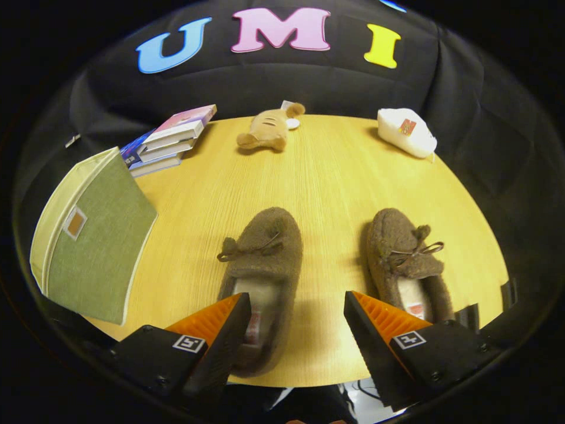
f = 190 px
sensor-to-spot at pixel x=443, y=173 distance: 37.0 cm
far object the spot at pixel x=424, y=310 vs the spot at pixel x=278, y=126: the spot at pixel x=278, y=126
estimated depth of the spot at pixel x=385, y=155: 41.7 cm
